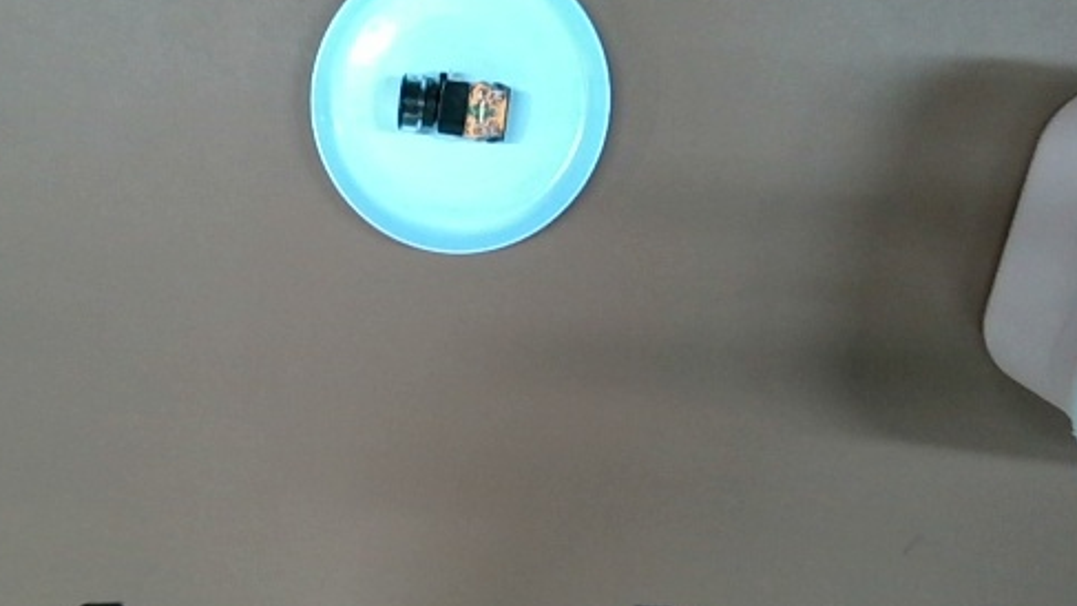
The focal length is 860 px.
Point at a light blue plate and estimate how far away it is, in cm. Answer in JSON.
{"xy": [474, 12], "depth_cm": 52.7}
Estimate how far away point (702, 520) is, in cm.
62.2
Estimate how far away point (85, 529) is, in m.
0.641
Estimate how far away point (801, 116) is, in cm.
54.4
